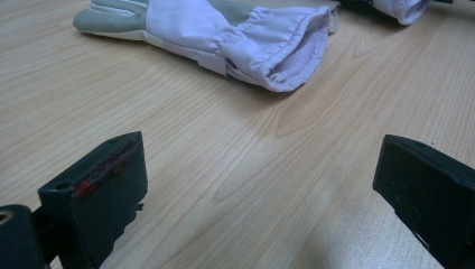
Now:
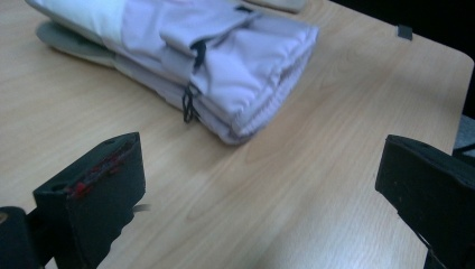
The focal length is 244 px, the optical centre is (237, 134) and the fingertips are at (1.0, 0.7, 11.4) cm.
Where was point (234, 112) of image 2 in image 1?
[254, 69]
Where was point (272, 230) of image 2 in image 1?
[317, 209]
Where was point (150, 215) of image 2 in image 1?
[173, 197]
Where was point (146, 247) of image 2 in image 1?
[169, 232]
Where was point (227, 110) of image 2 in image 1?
[250, 69]
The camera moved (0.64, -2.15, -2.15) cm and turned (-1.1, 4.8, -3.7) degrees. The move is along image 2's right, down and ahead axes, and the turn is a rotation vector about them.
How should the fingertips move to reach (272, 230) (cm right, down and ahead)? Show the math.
In image 1: (317, 209)
Lens distortion: small
Without the rotation = (317, 209) rotated by (1.1, -4.8, 3.7) degrees = (290, 206)
Parallax in y = 206 - 230 = -24 px
Pixels from centre = 206 - 134 = 72 px
Depth = (focal length · move down - pixels from centre · move ahead) / parallax = (244 · (-2.15) - 72 · (-2.15)) / (-24) = (-524.6 - (-154.8)) / (-24) = -369.8 / (-24) = 15.4 cm
Right of the camera = (x - centre x) · depth / focal length = (272 - 237) · 15.4 / 244 = 2.2 cm
Down from the camera = (y - centre y) · depth / focal length = (230 - 134) · 15.4 / 244 = 6.1 cm
Offset = (right, down, depth) - fingertips = (2.2, 6.1, 15.4) - (1.0, 0.7, 11.4) = (1.2, 5.4, 4.0) cm
Is that point where the fingertips would close? no
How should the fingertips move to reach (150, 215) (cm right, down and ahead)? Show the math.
In image 1: (173, 197)
Lens distortion: small
Without the rotation = (173, 197) rotated by (1.1, -4.8, 3.7) degrees = (147, 189)
Parallax in y = 189 - 215 = -26 px
Pixels from centre = 189 - 134 = 55 px
Depth = (focal length · move down - pixels from centre · move ahead) / parallax = (244 · (-2.15) - 55 · (-2.15)) / (-26) = (-524.6 - (-118.25)) / (-26) = -406.35 / (-26) = 15.6 cm
Right of the camera = (x - centre x) · depth / focal length = (150 - 237) · 15.6 / 244 = -5.6 cm
Down from the camera = (y - centre y) · depth / focal length = (215 - 134) · 15.6 / 244 = 5.2 cm
Offset = (right, down, depth) - fingertips = (-5.6, 5.2, 15.6) - (1.0, 0.7, 11.4) = (-6.6, 4.5, 4.2) cm
Is that point where the fingertips would close? no
